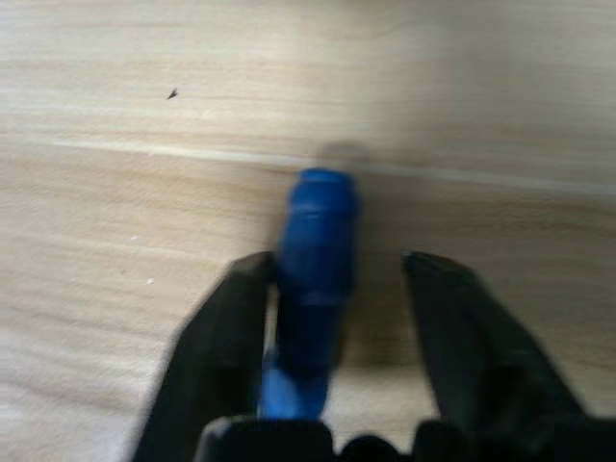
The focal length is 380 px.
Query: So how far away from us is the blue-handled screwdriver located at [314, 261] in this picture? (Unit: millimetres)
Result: 100 mm.
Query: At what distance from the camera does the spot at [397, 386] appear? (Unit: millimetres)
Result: 103 mm.
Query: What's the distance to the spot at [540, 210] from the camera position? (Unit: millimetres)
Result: 110 mm.
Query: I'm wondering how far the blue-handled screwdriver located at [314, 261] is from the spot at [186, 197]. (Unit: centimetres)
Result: 4.6 cm.
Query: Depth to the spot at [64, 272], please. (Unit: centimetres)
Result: 11.7 cm.
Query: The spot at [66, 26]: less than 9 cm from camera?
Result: No.
